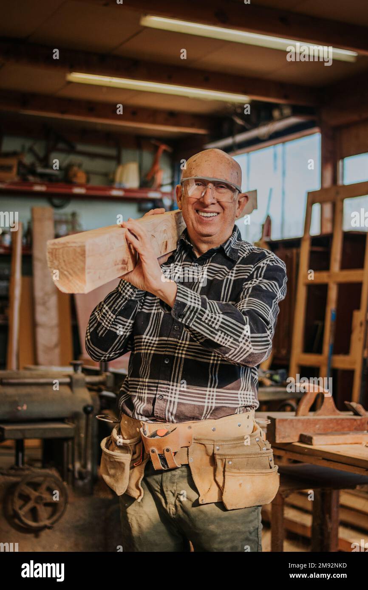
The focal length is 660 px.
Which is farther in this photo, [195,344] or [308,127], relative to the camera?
[308,127]

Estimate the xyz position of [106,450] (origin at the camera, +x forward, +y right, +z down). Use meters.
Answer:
(1.92, -0.23, 0.46)

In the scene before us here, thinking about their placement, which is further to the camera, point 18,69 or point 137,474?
point 18,69

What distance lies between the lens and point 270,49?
5527mm

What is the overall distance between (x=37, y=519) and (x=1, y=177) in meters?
4.79

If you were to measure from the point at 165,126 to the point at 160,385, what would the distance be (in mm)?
6224

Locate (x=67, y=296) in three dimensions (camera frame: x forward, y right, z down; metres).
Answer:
(7.57, -1.34, 0.01)

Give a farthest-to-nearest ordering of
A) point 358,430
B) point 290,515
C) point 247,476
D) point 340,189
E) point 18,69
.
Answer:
point 18,69
point 340,189
point 290,515
point 358,430
point 247,476

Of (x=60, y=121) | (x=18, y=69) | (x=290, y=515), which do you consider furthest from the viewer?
(x=60, y=121)

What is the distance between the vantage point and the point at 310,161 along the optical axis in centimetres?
647

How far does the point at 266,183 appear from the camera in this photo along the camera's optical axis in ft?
23.2

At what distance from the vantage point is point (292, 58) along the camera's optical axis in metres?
5.67

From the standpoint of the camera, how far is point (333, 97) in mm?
6266

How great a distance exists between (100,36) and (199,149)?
2.91m

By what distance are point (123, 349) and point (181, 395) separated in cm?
27

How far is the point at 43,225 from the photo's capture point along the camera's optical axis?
750 cm

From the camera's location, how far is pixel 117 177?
830 centimetres

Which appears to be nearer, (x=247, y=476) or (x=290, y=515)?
(x=247, y=476)

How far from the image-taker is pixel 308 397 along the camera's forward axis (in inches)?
106

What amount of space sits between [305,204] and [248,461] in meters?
4.57

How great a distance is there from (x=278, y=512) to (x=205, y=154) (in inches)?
62.9

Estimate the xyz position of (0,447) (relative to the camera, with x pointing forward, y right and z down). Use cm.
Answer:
(662, -185, 153)

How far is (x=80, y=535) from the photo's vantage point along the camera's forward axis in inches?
144
